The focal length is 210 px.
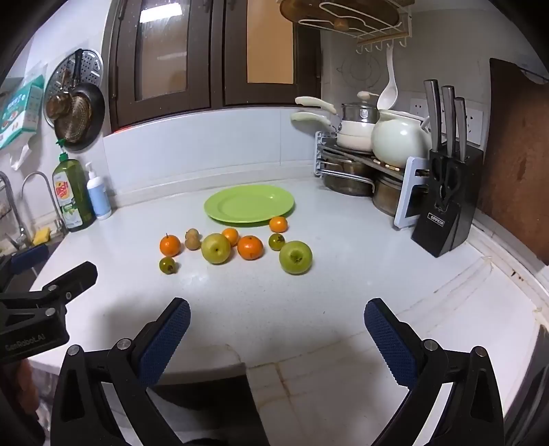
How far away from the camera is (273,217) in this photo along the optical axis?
1.382 ft

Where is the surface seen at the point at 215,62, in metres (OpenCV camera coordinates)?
(-0.203, -0.566, 0.500)

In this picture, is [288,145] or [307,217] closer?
[307,217]

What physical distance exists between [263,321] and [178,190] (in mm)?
539

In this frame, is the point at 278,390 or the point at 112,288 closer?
the point at 278,390

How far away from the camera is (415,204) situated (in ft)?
1.321

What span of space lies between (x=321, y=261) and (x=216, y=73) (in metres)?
0.658

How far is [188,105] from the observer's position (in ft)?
1.815

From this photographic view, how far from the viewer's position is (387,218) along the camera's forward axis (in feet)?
1.574

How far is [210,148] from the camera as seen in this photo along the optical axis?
598mm

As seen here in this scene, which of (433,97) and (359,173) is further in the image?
(359,173)

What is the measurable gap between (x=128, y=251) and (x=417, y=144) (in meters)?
0.648

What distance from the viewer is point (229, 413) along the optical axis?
0.163 m

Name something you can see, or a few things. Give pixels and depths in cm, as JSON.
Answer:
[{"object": "yellow-green apple", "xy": [215, 248], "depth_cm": 32.1}, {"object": "green apple", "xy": [296, 256], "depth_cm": 30.3}, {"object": "mandarin", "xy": [250, 247], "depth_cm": 33.7}]

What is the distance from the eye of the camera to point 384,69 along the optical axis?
437mm

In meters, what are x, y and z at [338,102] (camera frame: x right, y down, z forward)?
(0.213, -0.471, 0.617)

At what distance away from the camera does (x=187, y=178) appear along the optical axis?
2.031ft

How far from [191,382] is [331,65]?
0.887 m
